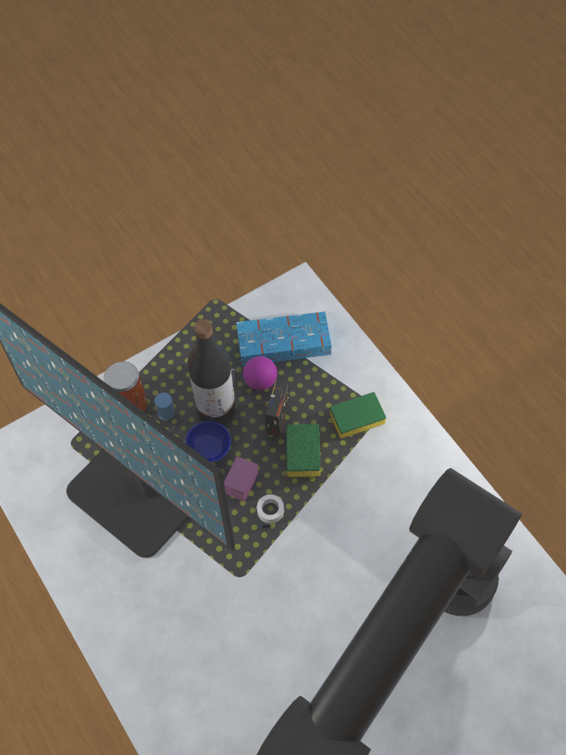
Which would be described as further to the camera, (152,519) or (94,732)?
(94,732)

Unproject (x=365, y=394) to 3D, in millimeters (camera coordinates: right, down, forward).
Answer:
(161, 34, 1950)

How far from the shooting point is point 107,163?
3503 mm

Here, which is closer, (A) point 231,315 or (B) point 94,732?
(A) point 231,315

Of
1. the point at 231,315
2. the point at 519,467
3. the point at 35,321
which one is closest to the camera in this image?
the point at 231,315

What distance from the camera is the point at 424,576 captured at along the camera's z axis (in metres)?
1.261

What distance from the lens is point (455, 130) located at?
3.550m

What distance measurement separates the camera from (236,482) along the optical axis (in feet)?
6.065

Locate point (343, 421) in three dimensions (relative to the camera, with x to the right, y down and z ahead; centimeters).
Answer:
(11.6, 8.4, 192.2)

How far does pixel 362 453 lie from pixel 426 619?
2.233 ft

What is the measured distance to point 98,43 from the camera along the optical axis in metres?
3.799

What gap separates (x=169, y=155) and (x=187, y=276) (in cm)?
52.0

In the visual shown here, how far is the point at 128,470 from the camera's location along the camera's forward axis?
5.925 feet

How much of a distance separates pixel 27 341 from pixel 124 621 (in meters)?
0.533

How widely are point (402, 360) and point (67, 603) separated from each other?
61.79 inches

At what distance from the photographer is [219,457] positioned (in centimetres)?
188.8

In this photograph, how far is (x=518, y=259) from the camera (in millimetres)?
3270
